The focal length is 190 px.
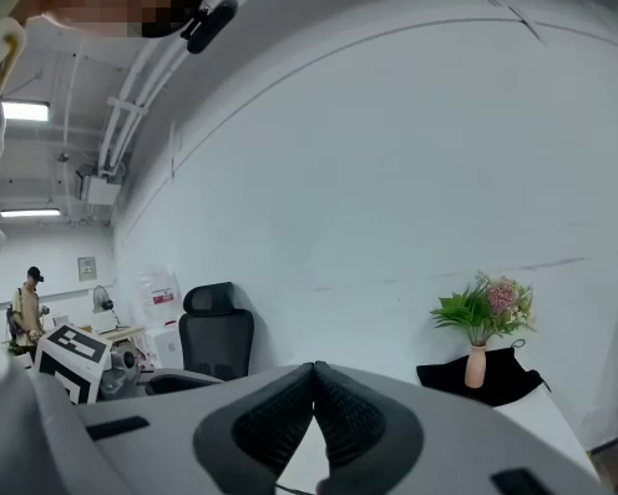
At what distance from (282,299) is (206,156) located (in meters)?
1.05

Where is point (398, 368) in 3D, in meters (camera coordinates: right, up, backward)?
(0.309, -0.414, -0.531)

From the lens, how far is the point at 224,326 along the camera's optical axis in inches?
32.97

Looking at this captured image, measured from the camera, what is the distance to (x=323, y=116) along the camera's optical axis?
70.4 centimetres

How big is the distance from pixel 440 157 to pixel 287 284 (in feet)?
2.37

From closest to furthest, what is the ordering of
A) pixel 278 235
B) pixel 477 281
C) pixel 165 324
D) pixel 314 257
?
pixel 477 281 → pixel 314 257 → pixel 278 235 → pixel 165 324

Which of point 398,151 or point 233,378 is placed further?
point 233,378

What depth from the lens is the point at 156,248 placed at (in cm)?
155.4

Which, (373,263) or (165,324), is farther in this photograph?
(165,324)

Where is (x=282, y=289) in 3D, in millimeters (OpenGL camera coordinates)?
(-115, -179, -784)

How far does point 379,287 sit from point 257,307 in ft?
1.88

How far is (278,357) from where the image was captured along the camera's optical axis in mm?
789

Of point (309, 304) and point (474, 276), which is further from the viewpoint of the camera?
point (309, 304)

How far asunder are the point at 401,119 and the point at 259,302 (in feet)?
3.08

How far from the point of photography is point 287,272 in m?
0.77

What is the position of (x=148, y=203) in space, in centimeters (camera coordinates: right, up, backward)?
(-174.1, 51.9, -172.0)

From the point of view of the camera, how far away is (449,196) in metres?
0.49

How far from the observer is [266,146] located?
0.85 meters

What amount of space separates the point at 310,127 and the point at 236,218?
55.3 centimetres

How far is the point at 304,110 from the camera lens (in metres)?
0.75

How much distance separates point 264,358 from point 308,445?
487mm

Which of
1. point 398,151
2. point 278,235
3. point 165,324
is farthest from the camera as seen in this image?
point 165,324

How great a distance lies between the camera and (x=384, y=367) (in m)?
0.56
